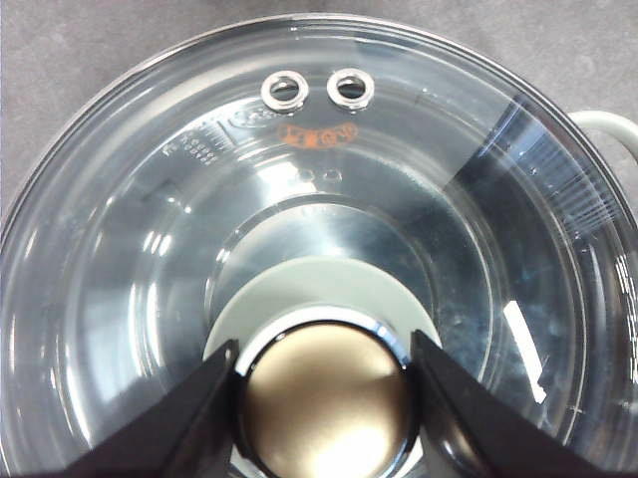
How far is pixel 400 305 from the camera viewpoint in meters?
0.120

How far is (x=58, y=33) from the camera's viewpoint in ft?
0.988

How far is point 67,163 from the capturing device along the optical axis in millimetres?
163

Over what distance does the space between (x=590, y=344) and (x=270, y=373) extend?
143 millimetres

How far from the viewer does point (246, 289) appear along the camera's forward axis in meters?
0.121

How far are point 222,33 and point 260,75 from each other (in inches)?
0.83

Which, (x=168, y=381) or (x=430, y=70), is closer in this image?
(x=430, y=70)

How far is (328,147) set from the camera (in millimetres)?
207

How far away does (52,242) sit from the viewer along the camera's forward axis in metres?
0.167

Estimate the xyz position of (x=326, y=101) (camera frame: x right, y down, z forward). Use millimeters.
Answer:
(-2, -55, 180)

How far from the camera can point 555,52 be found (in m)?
0.307

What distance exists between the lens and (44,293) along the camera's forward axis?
6.64 inches

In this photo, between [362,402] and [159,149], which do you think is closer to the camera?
[362,402]

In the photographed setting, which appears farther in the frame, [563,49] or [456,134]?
[563,49]

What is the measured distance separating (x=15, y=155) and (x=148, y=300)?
17.2 cm

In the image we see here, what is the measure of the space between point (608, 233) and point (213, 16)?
268mm

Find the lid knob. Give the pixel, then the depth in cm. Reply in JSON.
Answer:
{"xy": [328, 399], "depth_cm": 9.2}

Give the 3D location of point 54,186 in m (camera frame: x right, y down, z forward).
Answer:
(-0.099, -0.018, 0.162)
